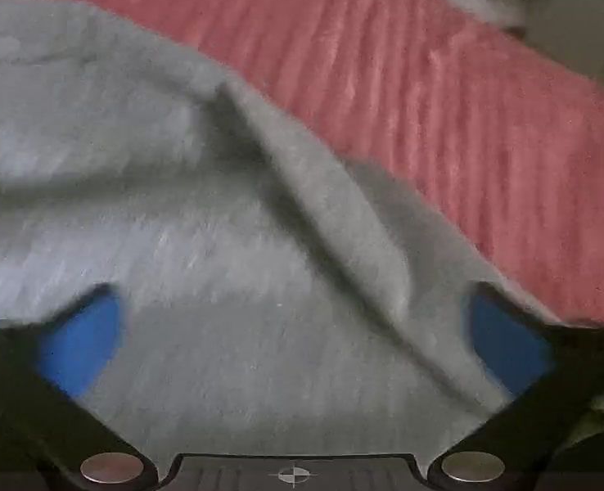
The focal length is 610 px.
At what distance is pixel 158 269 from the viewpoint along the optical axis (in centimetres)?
18.9

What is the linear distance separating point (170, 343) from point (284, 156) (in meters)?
0.072

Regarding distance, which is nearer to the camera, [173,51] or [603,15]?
[173,51]

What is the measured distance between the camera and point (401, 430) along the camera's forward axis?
0.625ft

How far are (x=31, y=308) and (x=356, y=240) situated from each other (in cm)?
10.6

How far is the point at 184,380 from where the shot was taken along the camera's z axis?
6.98 inches

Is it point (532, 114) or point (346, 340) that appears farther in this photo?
point (532, 114)

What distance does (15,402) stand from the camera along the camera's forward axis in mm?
75

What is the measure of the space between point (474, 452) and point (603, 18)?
1.385 m

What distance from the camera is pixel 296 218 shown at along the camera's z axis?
21.2cm

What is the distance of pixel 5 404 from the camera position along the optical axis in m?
0.074

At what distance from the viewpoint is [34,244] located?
6.94 inches

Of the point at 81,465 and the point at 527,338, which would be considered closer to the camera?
the point at 81,465

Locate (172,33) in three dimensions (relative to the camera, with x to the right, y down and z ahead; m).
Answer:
(-0.056, -0.090, 0.250)

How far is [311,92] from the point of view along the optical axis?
0.826ft

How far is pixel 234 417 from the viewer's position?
176mm

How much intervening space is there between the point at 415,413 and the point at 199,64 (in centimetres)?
14.6

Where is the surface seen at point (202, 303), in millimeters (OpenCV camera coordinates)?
(-31, 18, 190)

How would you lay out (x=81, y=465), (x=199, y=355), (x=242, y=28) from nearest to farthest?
(x=81, y=465)
(x=199, y=355)
(x=242, y=28)

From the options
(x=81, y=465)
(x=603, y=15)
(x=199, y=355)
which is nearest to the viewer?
(x=81, y=465)

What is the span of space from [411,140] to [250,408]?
0.438 ft

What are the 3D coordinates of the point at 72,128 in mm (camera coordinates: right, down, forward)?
(-80, -39, 201)

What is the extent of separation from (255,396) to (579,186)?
0.654 ft
